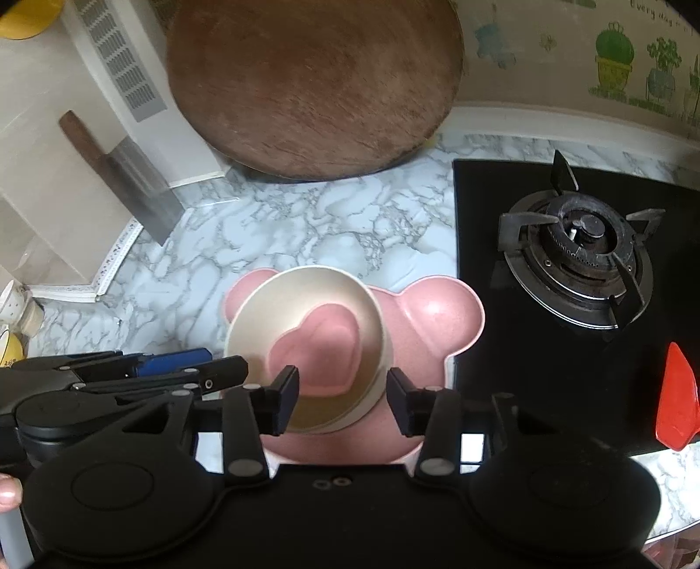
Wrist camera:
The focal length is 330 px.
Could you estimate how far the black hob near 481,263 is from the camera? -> 333 mm
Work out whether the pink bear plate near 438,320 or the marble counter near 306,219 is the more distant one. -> the marble counter
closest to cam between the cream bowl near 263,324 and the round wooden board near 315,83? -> the cream bowl
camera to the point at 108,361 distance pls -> 159 mm
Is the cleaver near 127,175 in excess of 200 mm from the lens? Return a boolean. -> true
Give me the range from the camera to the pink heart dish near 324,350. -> 236 mm
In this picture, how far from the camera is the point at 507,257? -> 321 mm
